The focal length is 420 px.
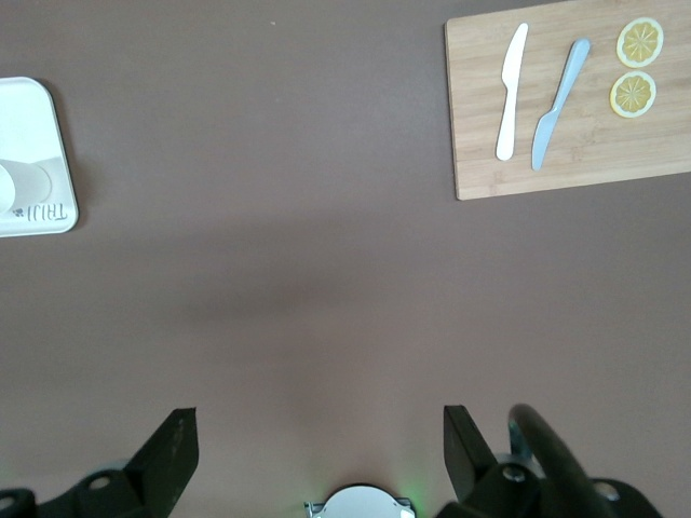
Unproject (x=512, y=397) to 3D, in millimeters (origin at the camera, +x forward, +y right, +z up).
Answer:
(686, 271, -226)

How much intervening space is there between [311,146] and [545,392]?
0.543m

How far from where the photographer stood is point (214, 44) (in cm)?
57.0

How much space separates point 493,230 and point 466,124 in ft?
0.523

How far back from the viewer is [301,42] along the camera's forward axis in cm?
56.6

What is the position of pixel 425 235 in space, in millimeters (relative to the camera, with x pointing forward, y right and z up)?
(626, 117, 37)

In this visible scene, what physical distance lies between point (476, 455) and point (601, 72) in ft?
2.020

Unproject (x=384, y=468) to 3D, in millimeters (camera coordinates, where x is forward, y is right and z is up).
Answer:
(726, 64, -364)

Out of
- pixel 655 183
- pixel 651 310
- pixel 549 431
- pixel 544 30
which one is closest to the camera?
pixel 549 431

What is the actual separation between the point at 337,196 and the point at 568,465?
21.40 inches

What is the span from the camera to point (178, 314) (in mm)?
667

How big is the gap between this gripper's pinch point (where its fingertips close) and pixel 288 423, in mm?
594

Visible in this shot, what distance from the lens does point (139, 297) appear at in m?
0.662

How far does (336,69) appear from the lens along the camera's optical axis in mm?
573

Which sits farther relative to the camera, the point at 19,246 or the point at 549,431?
the point at 19,246

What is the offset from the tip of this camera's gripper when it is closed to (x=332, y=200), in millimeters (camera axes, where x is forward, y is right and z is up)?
(454, -13, 149)

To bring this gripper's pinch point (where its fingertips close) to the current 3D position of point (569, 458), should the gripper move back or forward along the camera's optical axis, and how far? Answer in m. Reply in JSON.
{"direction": "back", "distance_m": 0.066}

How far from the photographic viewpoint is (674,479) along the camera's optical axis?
0.716 m

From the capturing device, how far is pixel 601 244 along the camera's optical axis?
0.621 meters

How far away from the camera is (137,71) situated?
581 mm

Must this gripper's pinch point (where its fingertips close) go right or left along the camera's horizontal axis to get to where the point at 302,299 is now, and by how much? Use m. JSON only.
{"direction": "left", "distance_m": 0.060}

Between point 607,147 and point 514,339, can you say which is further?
point 514,339

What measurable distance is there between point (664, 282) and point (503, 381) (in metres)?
0.286

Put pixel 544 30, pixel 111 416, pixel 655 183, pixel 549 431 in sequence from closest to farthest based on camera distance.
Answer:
1. pixel 549 431
2. pixel 544 30
3. pixel 655 183
4. pixel 111 416

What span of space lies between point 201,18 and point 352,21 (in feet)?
0.674

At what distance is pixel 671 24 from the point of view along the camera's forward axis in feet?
1.764

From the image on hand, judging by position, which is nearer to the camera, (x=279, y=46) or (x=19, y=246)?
(x=279, y=46)
